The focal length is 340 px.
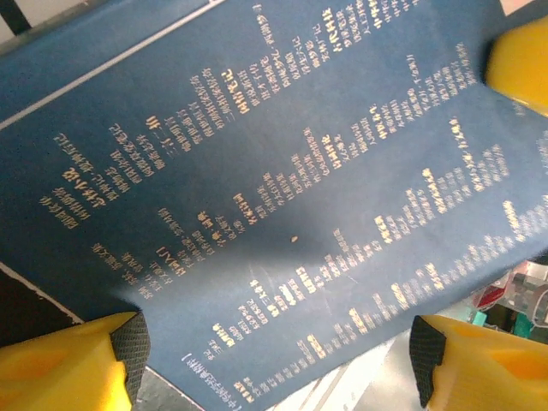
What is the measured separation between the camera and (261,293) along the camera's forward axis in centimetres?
10.6

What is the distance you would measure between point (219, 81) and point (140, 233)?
1.71 inches

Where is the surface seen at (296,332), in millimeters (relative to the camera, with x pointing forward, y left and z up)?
(116, -8, -43)

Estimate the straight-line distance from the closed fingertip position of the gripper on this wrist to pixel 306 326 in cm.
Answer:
2.5

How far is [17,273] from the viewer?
8.1 centimetres

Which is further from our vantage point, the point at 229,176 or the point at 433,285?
the point at 433,285

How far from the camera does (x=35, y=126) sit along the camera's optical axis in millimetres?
73

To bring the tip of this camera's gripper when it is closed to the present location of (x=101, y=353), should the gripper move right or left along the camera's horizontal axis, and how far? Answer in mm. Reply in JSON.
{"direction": "left", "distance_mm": 38}

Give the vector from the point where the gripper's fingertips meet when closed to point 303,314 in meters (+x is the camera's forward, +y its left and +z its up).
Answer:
(0.020, -0.009, -0.002)

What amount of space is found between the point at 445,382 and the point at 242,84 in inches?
3.31

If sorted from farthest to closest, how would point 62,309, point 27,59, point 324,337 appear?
point 324,337 → point 62,309 → point 27,59

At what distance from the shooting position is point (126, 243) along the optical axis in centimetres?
8.8

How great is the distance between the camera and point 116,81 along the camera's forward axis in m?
0.075

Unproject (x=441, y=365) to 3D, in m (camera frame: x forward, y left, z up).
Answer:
(0.078, -0.039, -0.037)

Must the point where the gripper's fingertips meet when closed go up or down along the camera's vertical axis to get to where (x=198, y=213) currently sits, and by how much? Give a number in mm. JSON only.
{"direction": "up", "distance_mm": 33}

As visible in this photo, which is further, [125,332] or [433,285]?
[433,285]

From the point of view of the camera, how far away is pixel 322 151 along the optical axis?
9.5 cm

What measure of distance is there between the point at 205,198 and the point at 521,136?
0.107 m

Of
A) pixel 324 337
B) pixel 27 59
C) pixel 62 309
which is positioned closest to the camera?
pixel 27 59

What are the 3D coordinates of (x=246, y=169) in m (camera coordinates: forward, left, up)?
(0.091, 0.007, 0.010)

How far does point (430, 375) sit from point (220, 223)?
0.066 meters

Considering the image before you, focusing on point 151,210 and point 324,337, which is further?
point 324,337

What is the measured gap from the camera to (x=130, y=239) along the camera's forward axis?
0.088 metres

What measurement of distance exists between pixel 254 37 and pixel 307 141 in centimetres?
2.9

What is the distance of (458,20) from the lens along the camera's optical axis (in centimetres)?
9.3

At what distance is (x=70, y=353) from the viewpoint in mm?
69
